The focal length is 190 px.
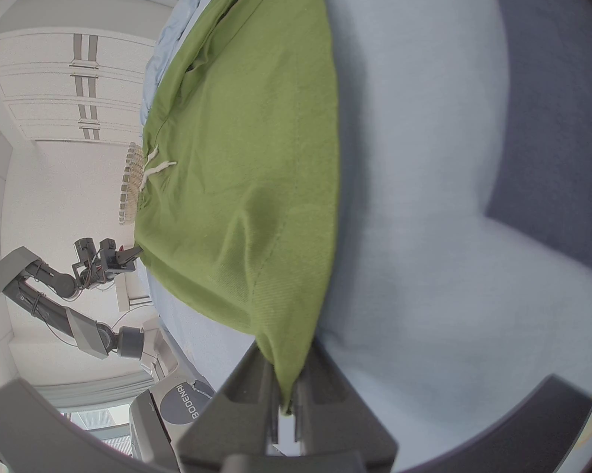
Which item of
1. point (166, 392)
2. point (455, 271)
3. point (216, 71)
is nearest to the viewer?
point (455, 271)

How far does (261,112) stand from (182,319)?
24.9cm

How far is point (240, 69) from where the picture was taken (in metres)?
0.104

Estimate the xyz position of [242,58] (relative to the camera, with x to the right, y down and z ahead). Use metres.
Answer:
(-0.036, -0.130, 0.104)

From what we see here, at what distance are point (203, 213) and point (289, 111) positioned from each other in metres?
0.097

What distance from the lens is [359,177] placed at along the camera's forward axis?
0.203 feet

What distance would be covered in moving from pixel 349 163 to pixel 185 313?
0.229 metres

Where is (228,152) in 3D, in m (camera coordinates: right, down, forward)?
(-0.043, -0.055, 0.113)

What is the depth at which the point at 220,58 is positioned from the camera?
5.08 inches

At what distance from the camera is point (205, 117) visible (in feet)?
0.454

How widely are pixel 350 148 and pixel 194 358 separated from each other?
0.848ft

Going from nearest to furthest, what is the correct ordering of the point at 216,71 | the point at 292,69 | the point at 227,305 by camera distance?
1. the point at 292,69
2. the point at 227,305
3. the point at 216,71

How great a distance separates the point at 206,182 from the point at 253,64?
88 mm

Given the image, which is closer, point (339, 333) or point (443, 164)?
point (443, 164)

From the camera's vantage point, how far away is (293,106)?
0.072m

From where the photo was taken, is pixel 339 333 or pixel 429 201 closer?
pixel 429 201

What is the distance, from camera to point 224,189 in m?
0.115

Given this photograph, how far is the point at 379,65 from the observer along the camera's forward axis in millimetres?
51

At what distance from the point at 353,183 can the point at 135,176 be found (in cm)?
60.0

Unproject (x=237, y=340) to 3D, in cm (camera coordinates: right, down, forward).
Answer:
(-3.9, 7.2, 11.8)

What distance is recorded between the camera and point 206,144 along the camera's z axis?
0.444ft

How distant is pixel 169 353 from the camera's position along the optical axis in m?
0.299

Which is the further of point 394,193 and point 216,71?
point 216,71
